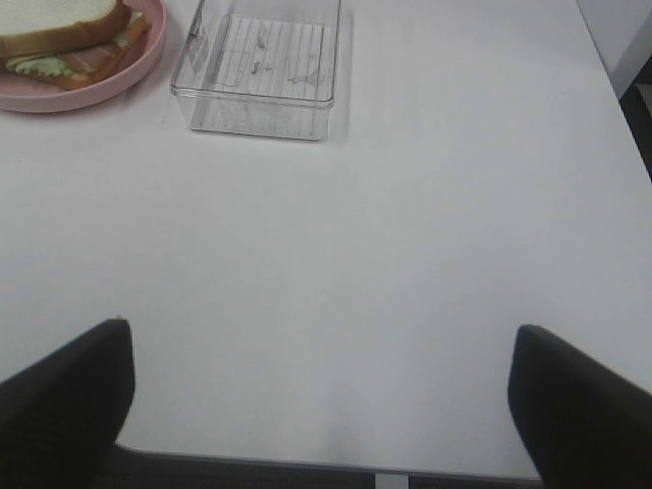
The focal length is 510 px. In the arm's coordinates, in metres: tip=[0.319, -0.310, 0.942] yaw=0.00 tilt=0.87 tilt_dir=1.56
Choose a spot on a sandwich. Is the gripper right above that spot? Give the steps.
Sandwich: pixel (68, 45)
Where the gripper would land: (312, 448)
Offset right in the picture ≈ -0.214 m
Offset up in the picture ≈ 0.322 m
Picture right, in the arm's axes = (cos(yaw), sin(yaw)) = (cos(0.00), sin(0.00)) = (1.000, 0.000)
Picture up, in the arm's axes = (-sin(yaw), cos(yaw)) = (0.000, 1.000)
Move = offset right * picture right + offset up * picture up = -0.214 * (1.000, 0.000) + 0.322 * (0.000, 1.000) = (-0.214, 0.322) m
Target = tip + move = (0.319, -0.310) + (-0.214, 0.322) = (0.105, 0.012) m
Length of the move = sqrt((-0.214)^2 + 0.322^2) = 0.387 m
Lined up (within 0.02 m)? 0.387 >= 0.02, so no
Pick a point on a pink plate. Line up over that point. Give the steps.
Pink plate: pixel (21, 94)
Where the gripper would land: (312, 448)
Offset right in the picture ≈ -0.254 m
Offset up in the picture ≈ 0.285 m
Picture right, in the arm's axes = (cos(yaw), sin(yaw)) = (cos(0.00), sin(0.00)) = (1.000, 0.000)
Picture up, in the arm's axes = (-sin(yaw), cos(yaw)) = (0.000, 1.000)
Move = offset right * picture right + offset up * picture up = -0.254 * (1.000, 0.000) + 0.285 * (0.000, 1.000) = (-0.254, 0.285) m
Target = tip + move = (0.319, -0.310) + (-0.254, 0.285) = (0.065, -0.025) m
Length of the move = sqrt((-0.254)^2 + 0.285^2) = 0.382 m
Lined up to begin with (within 0.02 m)? 0.382 >= 0.02, so no
